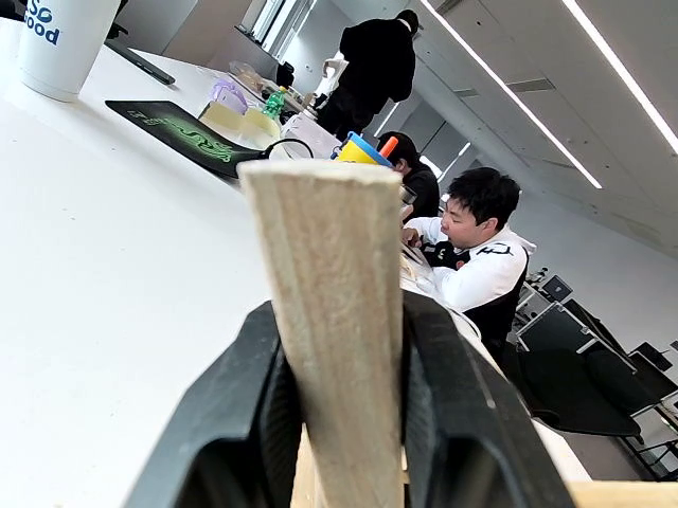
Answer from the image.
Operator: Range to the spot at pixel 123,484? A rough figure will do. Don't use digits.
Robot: One hundred sixty-six millimetres
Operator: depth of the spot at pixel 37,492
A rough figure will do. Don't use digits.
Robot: One hundred forty-three millimetres
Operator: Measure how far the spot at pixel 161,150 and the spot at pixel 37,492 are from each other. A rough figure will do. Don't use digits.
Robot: Five hundred millimetres
